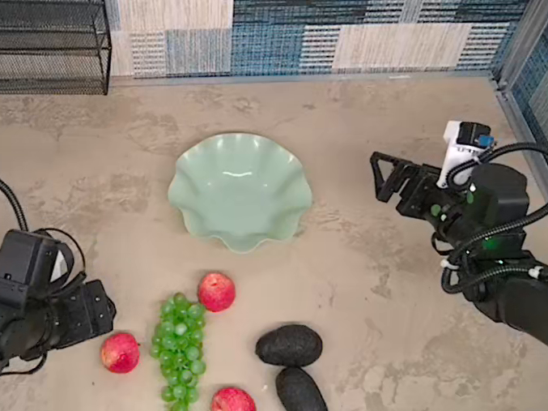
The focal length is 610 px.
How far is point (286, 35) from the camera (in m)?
1.202
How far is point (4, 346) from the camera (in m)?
0.575
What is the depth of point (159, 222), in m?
1.027
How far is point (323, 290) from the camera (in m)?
0.943
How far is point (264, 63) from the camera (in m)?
1.257
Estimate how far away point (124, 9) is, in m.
1.148
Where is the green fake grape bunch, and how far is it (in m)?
(179, 342), 0.851 m
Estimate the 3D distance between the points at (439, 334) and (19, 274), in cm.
62.5
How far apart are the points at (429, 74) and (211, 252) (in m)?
0.643
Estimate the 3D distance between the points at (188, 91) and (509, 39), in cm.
64.3
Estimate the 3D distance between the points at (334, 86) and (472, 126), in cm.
45.9
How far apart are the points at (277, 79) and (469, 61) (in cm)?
39.6
